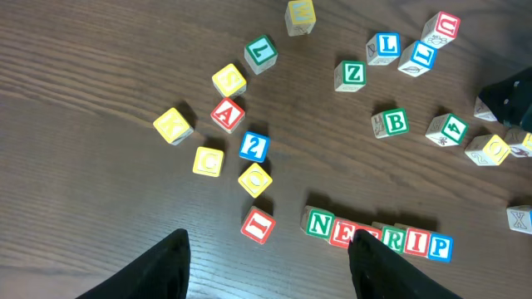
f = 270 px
Q1. What direction, left or right, puts the gripper in line with the yellow-faced block at [255, 181]?
A1. The yellow-faced block at [255, 181]? left.

Q2. For alignment with the cube at [447, 128], what lateral step should the arm take?
A2. 22.5 centimeters to the right or so.

Q3. For alignment with the yellowish block at [174, 129], what lateral step should the arm take?
A3. Around 10.5 centimeters to the left.

Q4. what's the forward distance to the yellowish block at [174, 129] from the fingertips along the gripper's axis
A4. The yellowish block at [174, 129] is 21.3 centimeters ahead.

